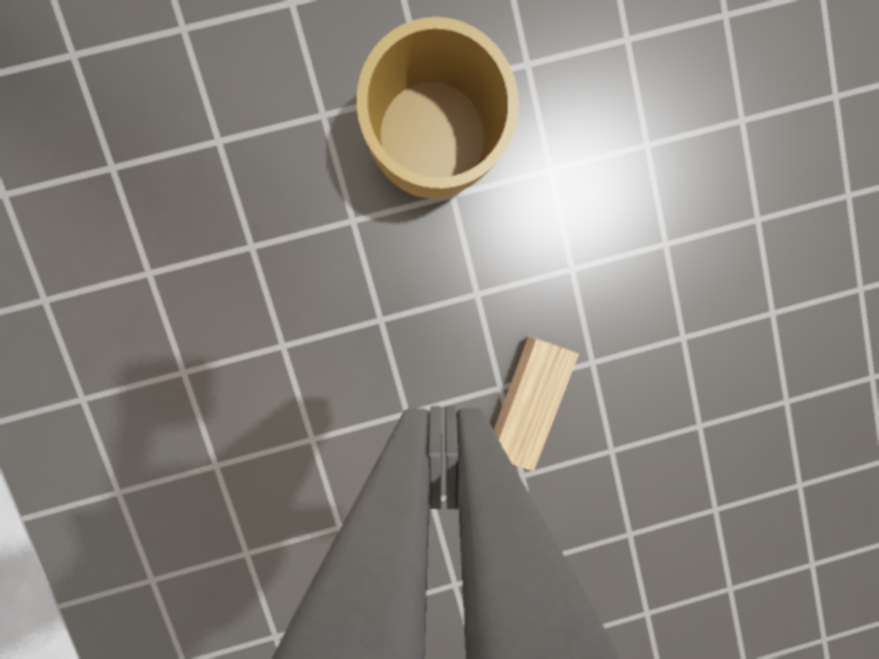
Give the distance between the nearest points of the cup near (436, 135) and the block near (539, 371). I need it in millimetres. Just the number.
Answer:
81
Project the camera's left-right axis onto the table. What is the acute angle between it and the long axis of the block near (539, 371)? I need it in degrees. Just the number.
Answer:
71
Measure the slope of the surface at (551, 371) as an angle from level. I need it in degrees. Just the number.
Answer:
0
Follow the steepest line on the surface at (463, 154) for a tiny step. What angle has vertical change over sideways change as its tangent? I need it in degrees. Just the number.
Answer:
0
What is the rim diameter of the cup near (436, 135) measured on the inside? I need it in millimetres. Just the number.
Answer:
56
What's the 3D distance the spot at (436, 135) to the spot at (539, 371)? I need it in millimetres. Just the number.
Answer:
128
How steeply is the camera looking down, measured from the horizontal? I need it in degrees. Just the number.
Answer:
82
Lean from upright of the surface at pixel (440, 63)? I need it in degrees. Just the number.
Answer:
5
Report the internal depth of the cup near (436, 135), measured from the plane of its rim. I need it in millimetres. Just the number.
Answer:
43
